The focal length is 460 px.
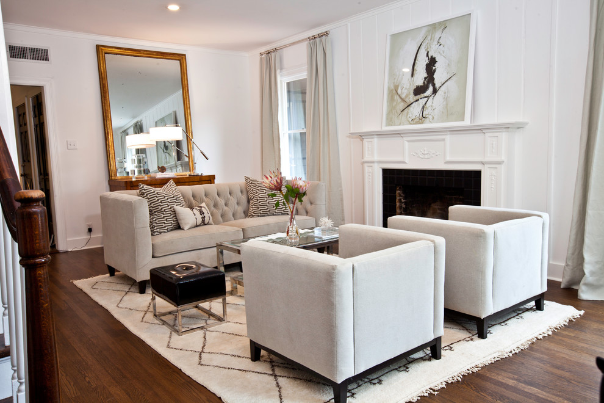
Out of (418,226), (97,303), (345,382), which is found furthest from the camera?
(97,303)

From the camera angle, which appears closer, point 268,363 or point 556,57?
point 268,363

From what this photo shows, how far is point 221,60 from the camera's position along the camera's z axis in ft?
22.8

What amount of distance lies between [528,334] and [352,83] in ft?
12.1

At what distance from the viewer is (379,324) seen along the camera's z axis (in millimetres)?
2146

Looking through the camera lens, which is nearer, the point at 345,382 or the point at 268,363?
the point at 345,382

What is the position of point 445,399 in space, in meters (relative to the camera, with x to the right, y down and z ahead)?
(0.65, 0.90, 2.10)

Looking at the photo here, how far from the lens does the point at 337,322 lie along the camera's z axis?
1.98 m

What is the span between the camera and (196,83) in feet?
22.0

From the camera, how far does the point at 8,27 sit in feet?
17.2

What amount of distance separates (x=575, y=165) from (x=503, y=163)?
1.85 feet

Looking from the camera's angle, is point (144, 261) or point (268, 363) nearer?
point (268, 363)

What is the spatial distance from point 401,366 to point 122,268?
263 cm

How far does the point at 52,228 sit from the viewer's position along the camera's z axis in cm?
617

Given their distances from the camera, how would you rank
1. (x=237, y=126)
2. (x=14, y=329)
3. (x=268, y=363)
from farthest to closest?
(x=237, y=126) > (x=268, y=363) > (x=14, y=329)

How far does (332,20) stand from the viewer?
5.59 metres

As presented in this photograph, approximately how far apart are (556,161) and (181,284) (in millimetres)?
3143

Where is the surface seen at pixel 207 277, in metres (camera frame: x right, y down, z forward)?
(-0.62, 0.50, 2.99)

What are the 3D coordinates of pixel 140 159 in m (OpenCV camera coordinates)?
(-2.17, -0.56, 6.16)

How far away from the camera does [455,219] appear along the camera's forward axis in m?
3.59

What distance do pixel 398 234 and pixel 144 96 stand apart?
4870 mm

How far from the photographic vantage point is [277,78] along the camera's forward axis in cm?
665

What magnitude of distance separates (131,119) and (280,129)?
6.87ft
